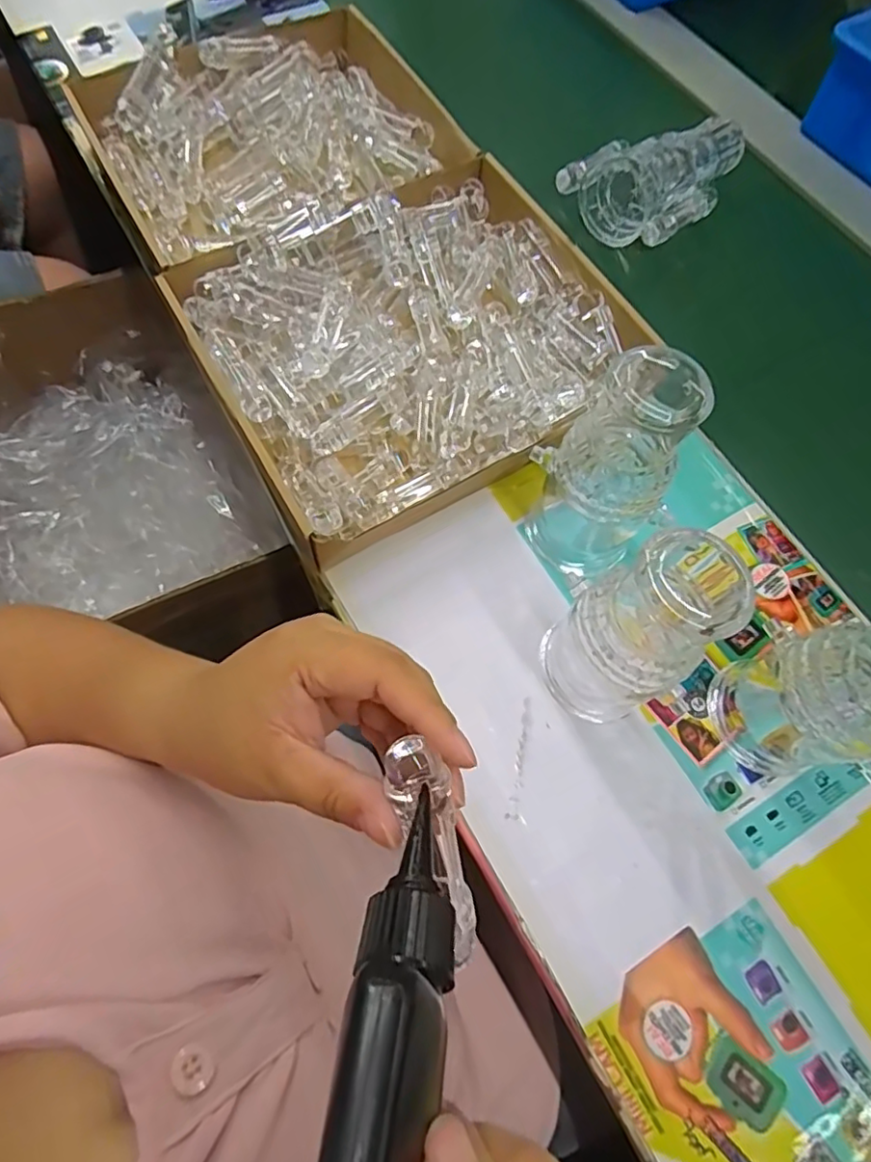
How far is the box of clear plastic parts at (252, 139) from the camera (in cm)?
57.6
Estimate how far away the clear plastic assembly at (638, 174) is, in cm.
58.8
